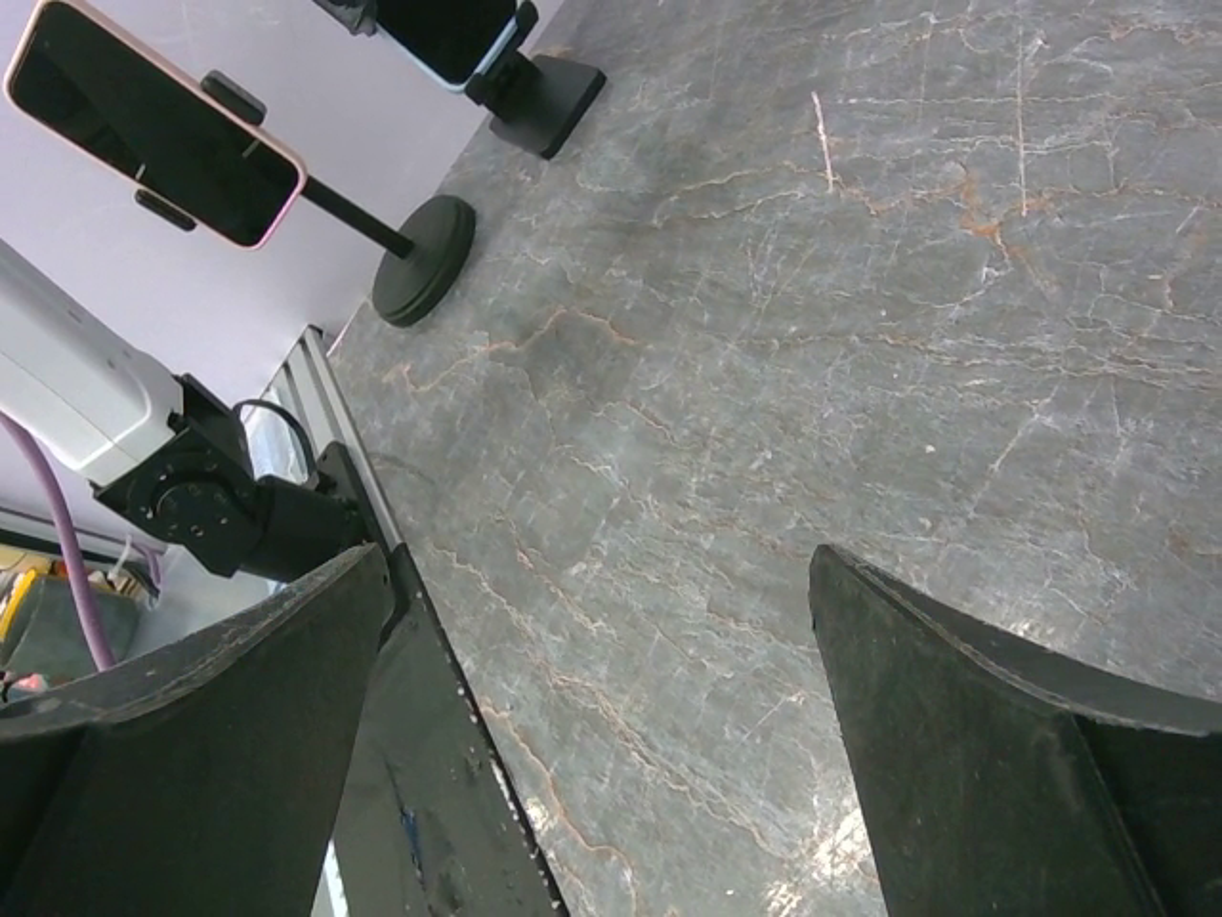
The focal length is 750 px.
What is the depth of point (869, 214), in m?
0.312
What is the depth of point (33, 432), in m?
0.359
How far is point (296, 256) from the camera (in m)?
0.693
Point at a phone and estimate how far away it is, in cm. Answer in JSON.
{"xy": [83, 77], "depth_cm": 40.8}
